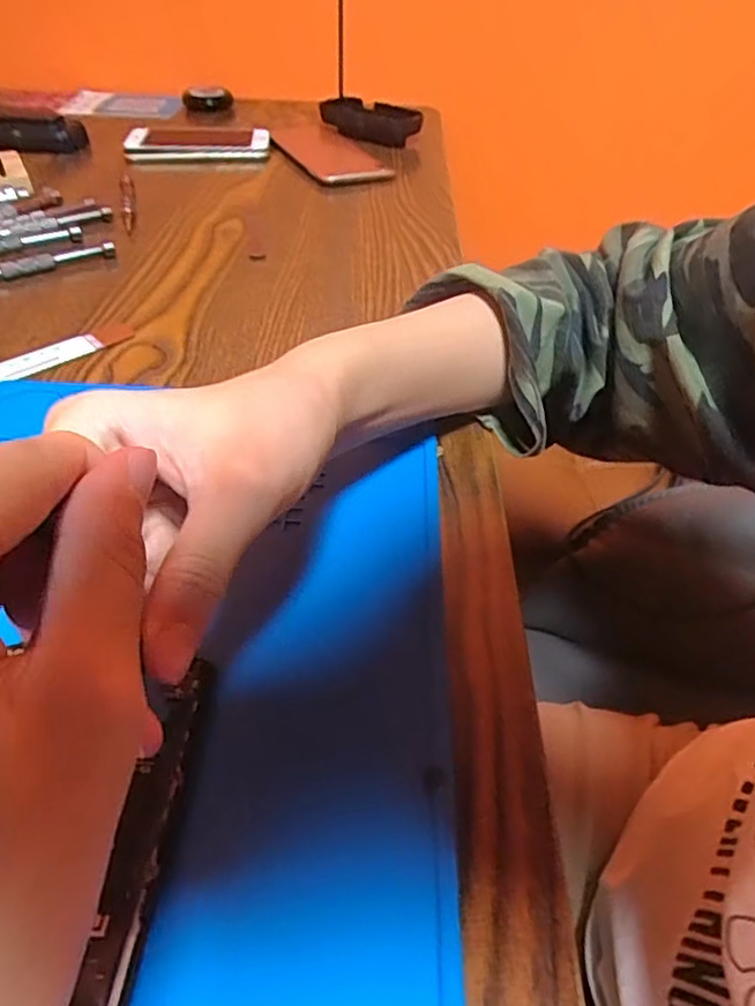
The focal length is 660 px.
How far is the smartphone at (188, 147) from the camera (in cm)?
63.5
